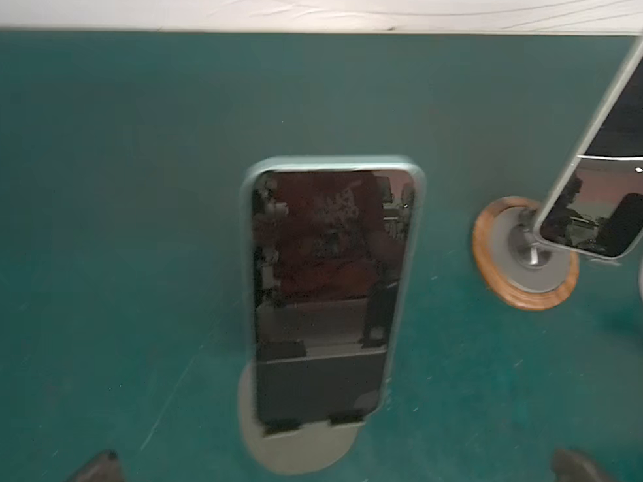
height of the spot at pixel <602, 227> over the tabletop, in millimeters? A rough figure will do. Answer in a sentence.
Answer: Relative to the tabletop, the height of the spot at pixel <602, 227> is 84 mm.
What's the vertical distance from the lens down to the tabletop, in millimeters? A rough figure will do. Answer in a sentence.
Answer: The lens's height over the tabletop is 322 mm.
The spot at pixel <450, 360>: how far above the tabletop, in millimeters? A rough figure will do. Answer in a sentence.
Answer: Relative to the tabletop, the height of the spot at pixel <450, 360> is 0 mm.
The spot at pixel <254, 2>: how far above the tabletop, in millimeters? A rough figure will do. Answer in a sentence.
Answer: Relative to the tabletop, the height of the spot at pixel <254, 2> is 16 mm.
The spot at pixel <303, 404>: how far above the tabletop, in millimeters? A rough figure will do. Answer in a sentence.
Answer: The spot at pixel <303, 404> is 73 mm above the tabletop.
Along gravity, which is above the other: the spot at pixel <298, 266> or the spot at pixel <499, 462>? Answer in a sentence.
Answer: Of the spot at pixel <298, 266> and the spot at pixel <499, 462>, the spot at pixel <298, 266> is higher.
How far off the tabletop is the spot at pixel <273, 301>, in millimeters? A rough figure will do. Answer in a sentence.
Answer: The spot at pixel <273, 301> is 133 mm above the tabletop.
